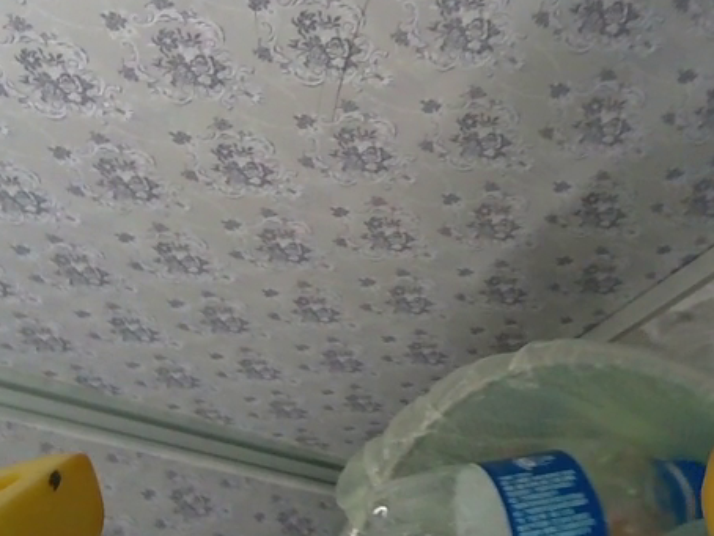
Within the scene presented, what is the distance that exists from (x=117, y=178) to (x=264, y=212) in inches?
4.32

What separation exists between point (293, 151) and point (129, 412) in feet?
1.30

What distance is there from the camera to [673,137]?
1.413 feet

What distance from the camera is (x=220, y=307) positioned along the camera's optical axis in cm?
57.0

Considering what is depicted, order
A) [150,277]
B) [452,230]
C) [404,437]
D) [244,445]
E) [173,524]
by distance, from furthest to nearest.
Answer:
[244,445] > [173,524] > [150,277] > [452,230] > [404,437]

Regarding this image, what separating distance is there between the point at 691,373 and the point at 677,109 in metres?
0.31

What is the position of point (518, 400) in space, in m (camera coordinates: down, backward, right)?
(0.053, -0.245, 0.065)

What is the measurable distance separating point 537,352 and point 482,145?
0.24 m

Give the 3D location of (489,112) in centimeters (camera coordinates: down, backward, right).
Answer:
(-10.8, -41.6, 9.2)

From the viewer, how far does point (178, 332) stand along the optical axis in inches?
23.50

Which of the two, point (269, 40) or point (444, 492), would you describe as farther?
point (269, 40)

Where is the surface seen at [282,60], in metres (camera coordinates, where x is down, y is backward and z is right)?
(-0.132, -0.389, -0.047)

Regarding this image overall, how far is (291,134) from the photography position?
1.411ft

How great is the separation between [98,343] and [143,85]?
0.988 feet

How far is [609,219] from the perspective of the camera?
1.610 feet

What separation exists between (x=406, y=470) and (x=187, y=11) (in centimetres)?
28.6

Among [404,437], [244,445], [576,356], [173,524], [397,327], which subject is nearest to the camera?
[576,356]

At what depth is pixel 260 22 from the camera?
1.216ft

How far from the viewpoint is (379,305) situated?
0.57 m

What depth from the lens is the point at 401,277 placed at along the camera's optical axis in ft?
1.78

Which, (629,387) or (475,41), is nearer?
(629,387)

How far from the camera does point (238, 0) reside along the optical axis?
36.0 cm

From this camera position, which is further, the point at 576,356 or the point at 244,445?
the point at 244,445
